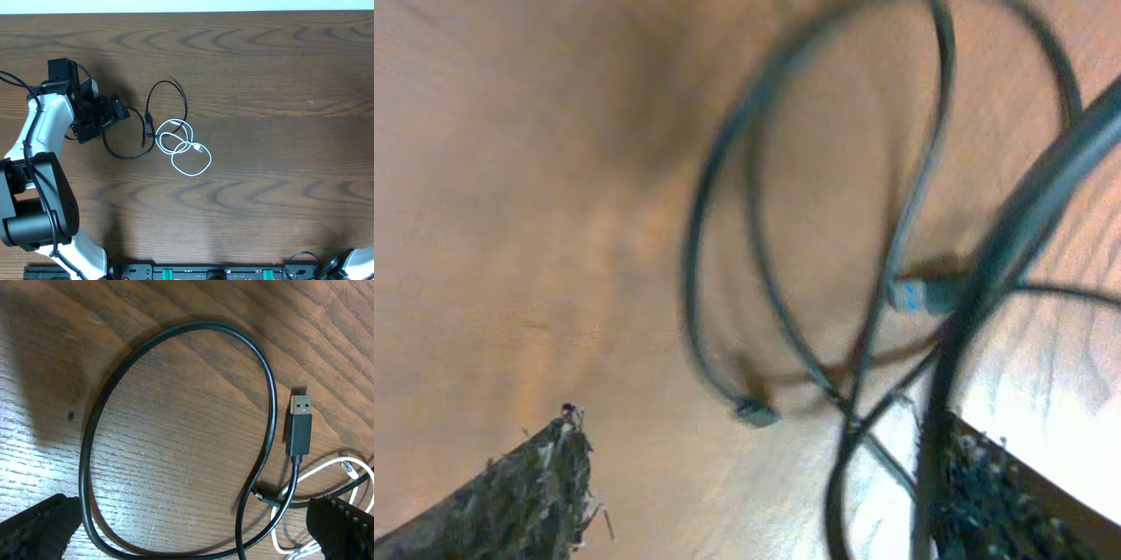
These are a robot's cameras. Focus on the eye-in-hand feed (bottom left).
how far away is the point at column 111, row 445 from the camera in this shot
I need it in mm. Roughly 136 millimetres from the viewpoint.
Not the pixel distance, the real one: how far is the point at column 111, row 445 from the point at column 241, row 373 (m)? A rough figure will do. Best guess: 0.08 metres.
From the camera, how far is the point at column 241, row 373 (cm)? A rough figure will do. It's about 14 centimetres away.
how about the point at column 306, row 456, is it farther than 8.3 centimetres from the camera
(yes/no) Yes
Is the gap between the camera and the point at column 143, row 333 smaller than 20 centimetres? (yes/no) Yes
